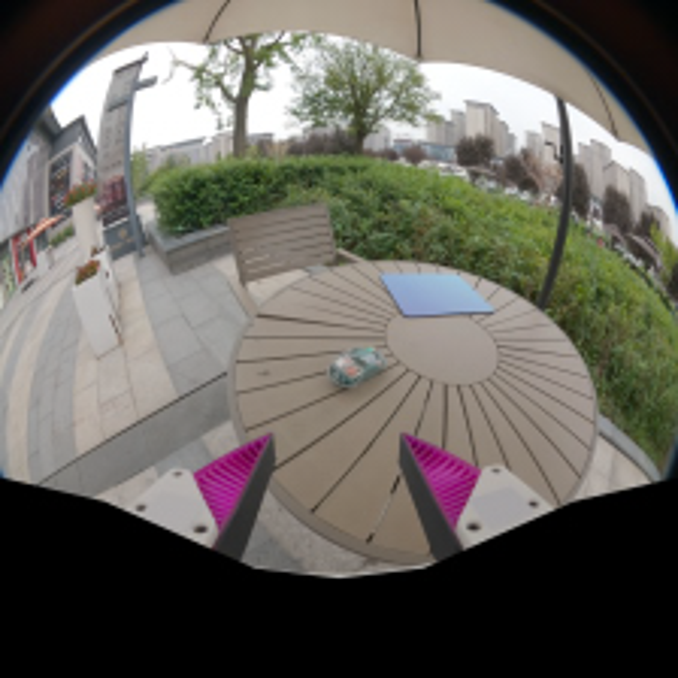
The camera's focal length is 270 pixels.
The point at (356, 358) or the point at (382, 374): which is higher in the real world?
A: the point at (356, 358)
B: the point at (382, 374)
A
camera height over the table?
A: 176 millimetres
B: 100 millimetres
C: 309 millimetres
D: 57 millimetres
C
